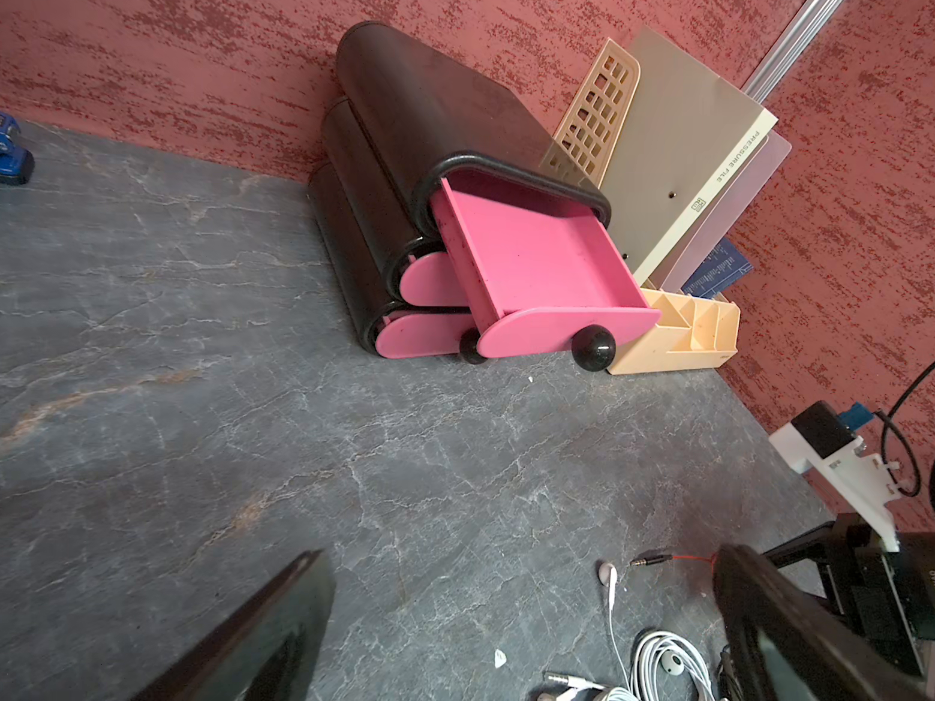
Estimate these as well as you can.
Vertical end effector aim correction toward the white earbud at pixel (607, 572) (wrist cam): down
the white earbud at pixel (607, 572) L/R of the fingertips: right
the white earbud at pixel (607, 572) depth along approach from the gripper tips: 0.147 m
